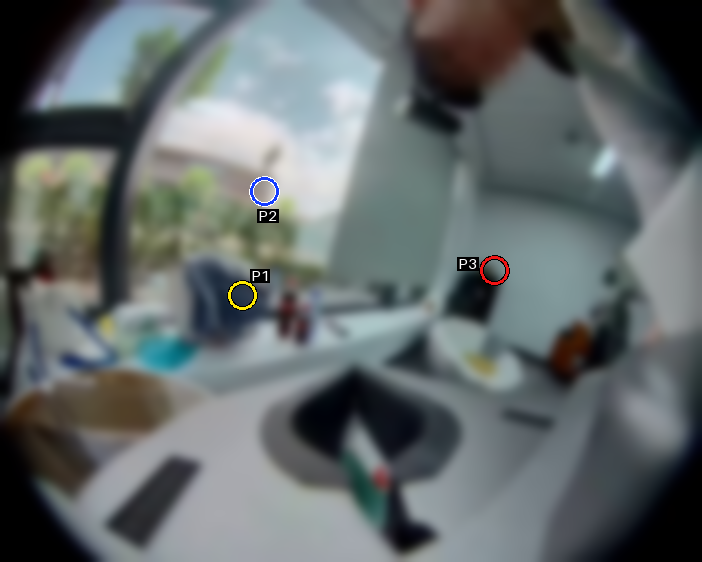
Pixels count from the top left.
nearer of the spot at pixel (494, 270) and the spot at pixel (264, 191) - The spot at pixel (264, 191)
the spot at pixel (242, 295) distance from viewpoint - 18.1 inches
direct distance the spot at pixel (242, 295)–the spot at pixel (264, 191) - 16.4 inches
